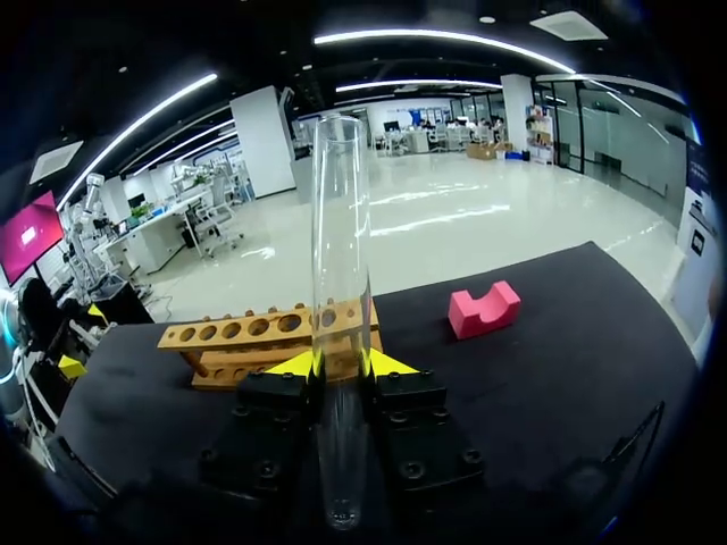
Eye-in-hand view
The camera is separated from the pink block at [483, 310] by 0.242 metres.
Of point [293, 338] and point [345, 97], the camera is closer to point [293, 338].
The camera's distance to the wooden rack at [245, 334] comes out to 0.196 metres.
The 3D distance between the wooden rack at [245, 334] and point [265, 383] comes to 0.141 metres.
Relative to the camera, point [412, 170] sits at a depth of 4.211 metres.
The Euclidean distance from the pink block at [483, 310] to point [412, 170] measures 4.498 metres.
